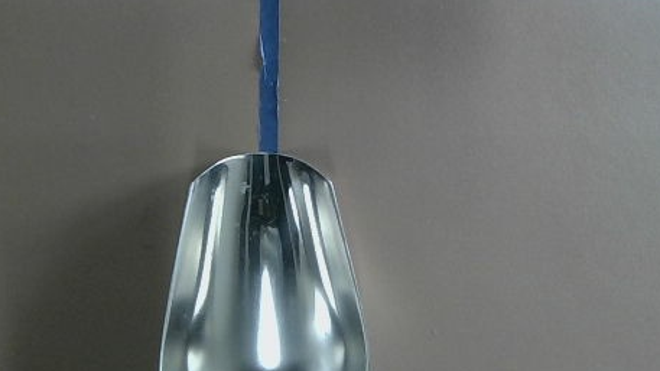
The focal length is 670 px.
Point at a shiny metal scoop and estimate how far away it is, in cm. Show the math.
Location: (263, 365)
Edges: (166, 314), (360, 314)
Size in the image = 360 - 166 = 194 px
Physical size: about 9.3 cm
Depth = focal length * physical size / size in the image = 670 * 9.3 / 194 = 32.1 cm
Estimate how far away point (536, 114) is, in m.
0.35
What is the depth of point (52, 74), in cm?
33.6
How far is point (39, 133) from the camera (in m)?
0.34
